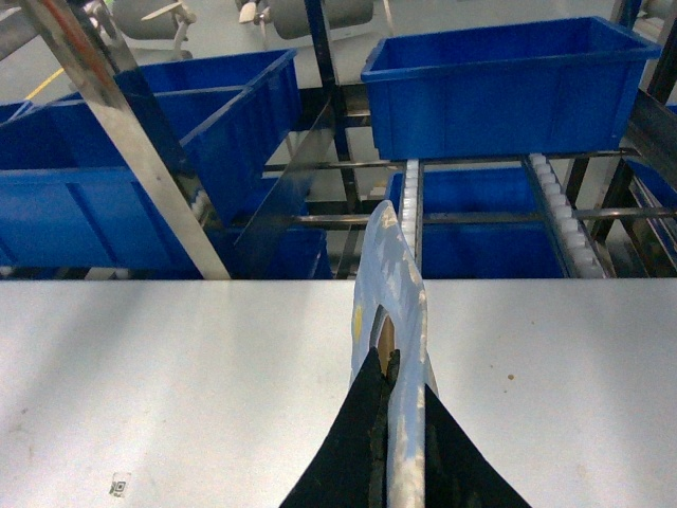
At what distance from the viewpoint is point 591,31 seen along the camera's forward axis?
86.1 centimetres

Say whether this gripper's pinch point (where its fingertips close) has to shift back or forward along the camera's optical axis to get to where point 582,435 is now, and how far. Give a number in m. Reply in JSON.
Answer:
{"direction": "forward", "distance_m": 0.239}

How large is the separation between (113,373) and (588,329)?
0.494 meters

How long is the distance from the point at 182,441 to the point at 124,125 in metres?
0.293

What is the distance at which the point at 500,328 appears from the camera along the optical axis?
1.355 ft

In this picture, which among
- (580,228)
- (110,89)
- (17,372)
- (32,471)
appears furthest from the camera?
(580,228)

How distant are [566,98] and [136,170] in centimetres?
67.5

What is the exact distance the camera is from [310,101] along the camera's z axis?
3.527ft

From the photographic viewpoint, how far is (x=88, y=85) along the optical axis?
1.100 feet

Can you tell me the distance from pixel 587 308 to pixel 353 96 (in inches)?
33.37

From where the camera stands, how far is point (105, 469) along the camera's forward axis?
392 mm

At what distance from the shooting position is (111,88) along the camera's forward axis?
336 mm

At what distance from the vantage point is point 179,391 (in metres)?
0.432

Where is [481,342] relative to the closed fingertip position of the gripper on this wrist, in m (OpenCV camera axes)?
(0.124, 0.055, 0.306)

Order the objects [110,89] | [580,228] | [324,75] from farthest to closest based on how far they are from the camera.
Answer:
1. [324,75]
2. [580,228]
3. [110,89]

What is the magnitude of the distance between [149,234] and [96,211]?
0.075 meters

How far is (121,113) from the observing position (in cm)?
35.3

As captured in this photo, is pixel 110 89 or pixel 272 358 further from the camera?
pixel 272 358

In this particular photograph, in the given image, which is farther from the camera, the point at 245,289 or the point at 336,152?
the point at 336,152

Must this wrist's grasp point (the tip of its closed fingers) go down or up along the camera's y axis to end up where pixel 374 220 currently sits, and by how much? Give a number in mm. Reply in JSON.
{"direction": "up", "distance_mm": 35}

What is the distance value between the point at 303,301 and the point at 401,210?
28.1cm

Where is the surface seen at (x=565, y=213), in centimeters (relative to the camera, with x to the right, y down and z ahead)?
(32.4, -7.1, 61.4)

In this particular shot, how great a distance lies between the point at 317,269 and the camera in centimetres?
101.6

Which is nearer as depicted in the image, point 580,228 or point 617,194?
point 580,228

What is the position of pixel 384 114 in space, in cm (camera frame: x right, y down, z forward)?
(7.5, -27.3, 77.8)

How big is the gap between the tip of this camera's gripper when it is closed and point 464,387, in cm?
31.2

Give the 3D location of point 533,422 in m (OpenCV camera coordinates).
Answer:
(0.160, 0.136, 0.353)
